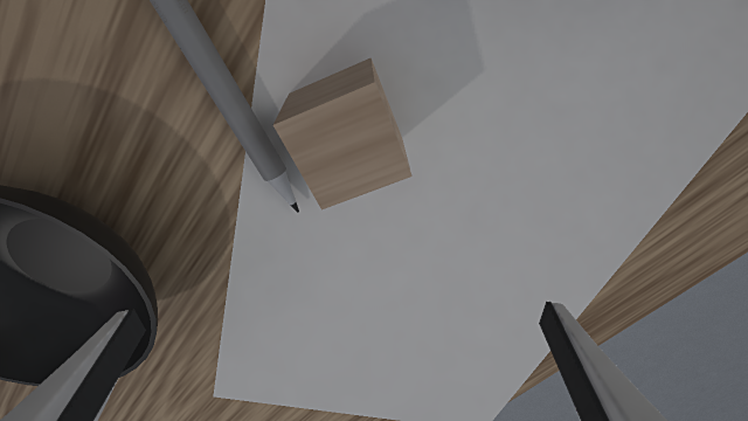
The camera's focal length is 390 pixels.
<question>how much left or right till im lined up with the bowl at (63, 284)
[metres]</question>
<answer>Left 0.200 meters</answer>
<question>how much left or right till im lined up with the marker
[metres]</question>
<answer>Left 0.063 meters</answer>
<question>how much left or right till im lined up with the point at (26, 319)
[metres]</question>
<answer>Left 0.225 meters</answer>
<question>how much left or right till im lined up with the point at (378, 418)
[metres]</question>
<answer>Right 0.013 meters</answer>
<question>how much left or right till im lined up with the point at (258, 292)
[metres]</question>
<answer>Left 0.073 meters</answer>
